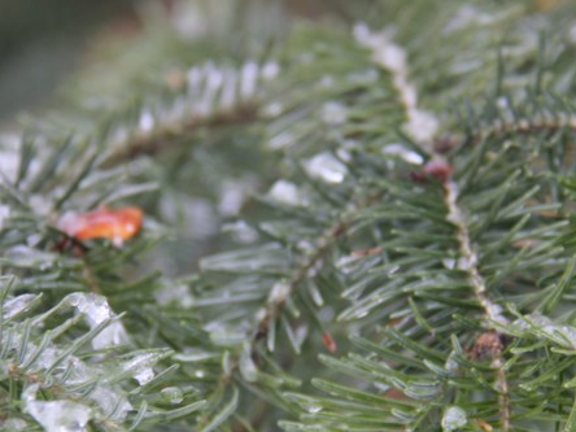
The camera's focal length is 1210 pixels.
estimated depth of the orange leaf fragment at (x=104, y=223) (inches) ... 9
